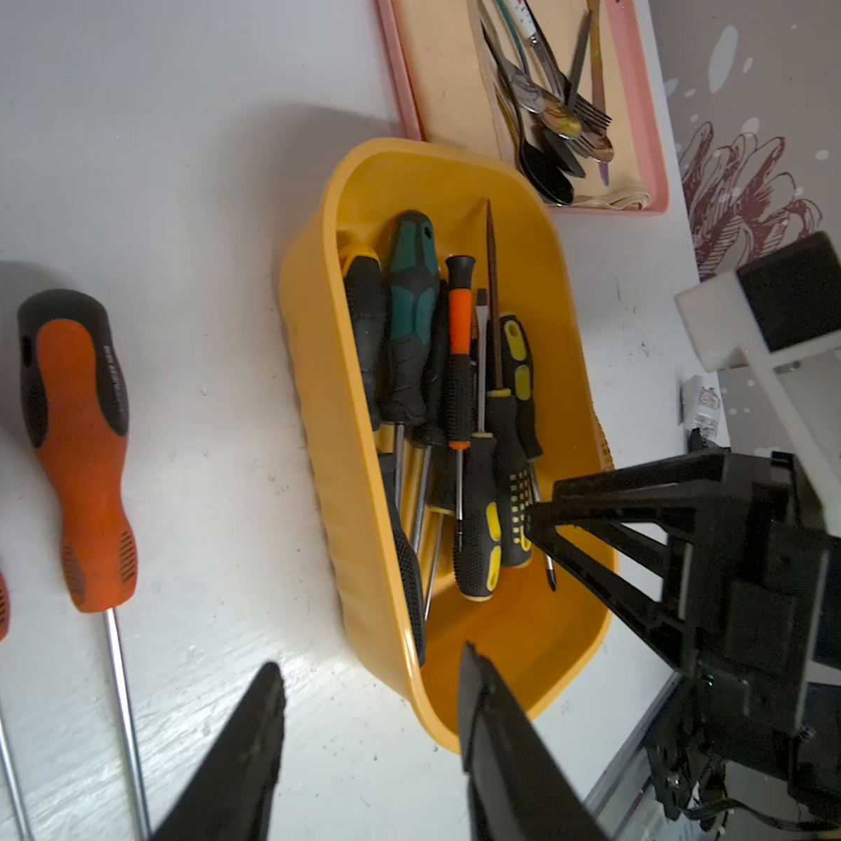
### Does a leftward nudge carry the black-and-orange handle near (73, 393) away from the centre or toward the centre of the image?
away from the centre

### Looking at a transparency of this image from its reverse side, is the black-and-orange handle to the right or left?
right

